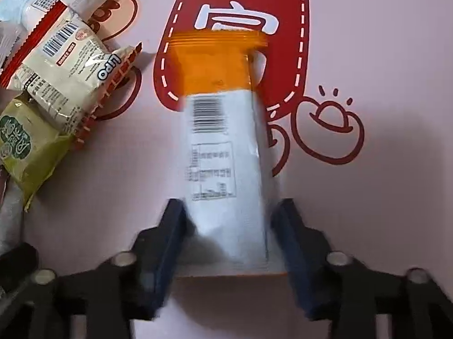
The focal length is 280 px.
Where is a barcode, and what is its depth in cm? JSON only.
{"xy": [207, 109], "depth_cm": 13.1}
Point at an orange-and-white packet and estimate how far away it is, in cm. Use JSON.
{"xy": [225, 125], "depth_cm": 12.7}
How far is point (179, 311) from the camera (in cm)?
10.7
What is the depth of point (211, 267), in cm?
10.3
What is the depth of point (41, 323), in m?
0.04
